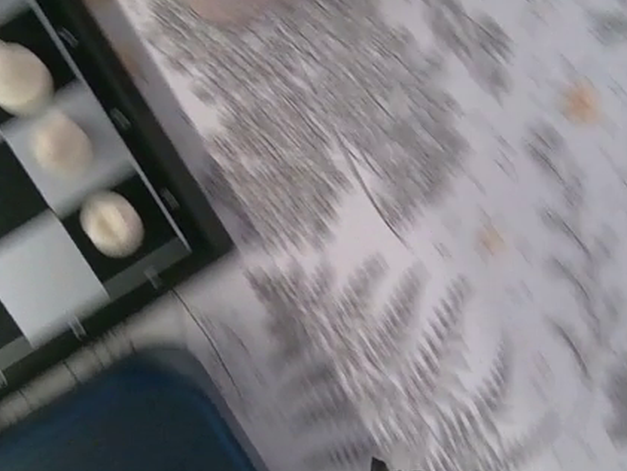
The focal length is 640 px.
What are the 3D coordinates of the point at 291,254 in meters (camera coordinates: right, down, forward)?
(-0.009, 0.007, 0.248)

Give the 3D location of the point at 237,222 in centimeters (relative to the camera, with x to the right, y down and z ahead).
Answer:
(-2.9, -0.5, 24.3)

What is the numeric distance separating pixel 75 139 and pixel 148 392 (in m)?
0.096

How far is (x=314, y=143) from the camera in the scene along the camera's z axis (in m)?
0.249

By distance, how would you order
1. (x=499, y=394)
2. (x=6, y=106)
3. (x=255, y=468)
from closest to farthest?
(x=6, y=106)
(x=255, y=468)
(x=499, y=394)

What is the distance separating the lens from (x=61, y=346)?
0.699ft

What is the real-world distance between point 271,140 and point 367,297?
71 millimetres

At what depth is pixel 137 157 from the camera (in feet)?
0.717

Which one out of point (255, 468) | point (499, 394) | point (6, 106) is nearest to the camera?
point (6, 106)

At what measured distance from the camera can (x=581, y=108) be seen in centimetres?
27.4

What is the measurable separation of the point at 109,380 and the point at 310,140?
0.117 m

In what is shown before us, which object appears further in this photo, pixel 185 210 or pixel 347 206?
pixel 347 206

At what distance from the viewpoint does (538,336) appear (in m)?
0.272

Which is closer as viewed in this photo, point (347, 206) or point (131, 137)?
point (131, 137)

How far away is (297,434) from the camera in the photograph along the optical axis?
0.817ft

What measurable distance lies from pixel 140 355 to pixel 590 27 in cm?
22.2

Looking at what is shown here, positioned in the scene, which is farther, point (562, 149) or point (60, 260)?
point (562, 149)

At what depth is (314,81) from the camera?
249mm

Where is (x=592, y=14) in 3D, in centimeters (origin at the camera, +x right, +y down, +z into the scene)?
(11.1, -8.8, 27.5)

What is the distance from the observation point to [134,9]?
0.766 ft

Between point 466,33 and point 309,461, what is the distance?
180 millimetres

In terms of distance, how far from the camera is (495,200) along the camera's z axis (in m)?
0.267

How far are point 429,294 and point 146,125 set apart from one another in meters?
0.128
